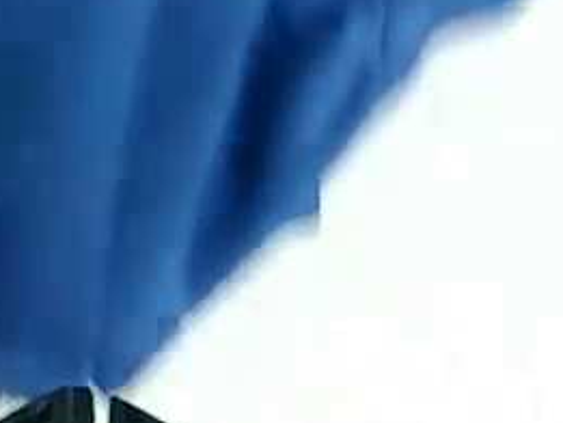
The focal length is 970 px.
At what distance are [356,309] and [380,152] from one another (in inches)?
1.07

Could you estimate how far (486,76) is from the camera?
17.2cm

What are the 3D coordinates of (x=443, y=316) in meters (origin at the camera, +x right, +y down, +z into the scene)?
(0.028, 0.018, 0.174)

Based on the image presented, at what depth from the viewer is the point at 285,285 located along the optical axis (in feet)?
0.55

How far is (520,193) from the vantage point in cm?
17.5

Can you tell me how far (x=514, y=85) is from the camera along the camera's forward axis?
0.569 ft

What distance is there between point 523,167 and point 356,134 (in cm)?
3.0

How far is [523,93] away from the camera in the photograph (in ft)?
0.57

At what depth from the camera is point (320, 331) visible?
0.17 m

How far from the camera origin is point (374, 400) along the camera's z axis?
173mm

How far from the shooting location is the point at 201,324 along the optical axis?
0.17 metres

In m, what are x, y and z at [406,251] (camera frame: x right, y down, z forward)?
(0.021, 0.007, 0.172)

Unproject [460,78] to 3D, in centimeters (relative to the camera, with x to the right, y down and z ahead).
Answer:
(3.0, -2.2, 17.1)

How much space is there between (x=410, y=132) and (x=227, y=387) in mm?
53

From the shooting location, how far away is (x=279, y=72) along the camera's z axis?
0.16m
